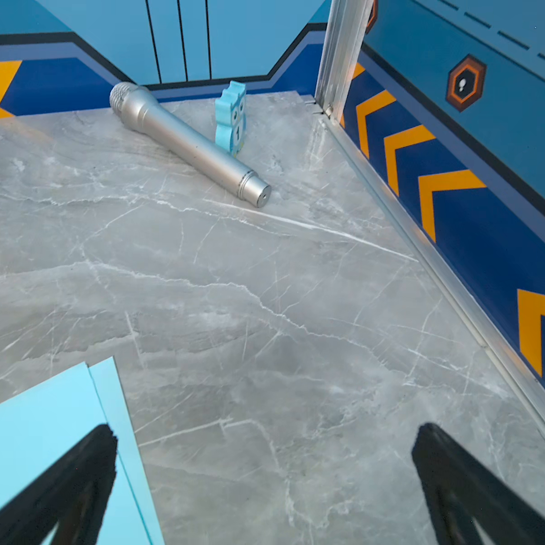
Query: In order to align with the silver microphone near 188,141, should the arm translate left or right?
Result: Left, I think.
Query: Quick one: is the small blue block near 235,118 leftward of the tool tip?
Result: Yes
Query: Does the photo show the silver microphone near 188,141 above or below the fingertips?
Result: In the photo, the silver microphone near 188,141 is above the fingertips.
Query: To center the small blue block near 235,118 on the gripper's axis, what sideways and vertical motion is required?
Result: It's 3.7 cm left and 7.3 cm up.
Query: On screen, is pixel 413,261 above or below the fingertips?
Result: In the image, pixel 413,261 is above the fingertips.
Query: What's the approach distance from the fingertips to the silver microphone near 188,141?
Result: The silver microphone near 188,141 is 30.1 cm ahead.
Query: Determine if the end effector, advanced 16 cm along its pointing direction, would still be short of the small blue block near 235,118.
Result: Yes
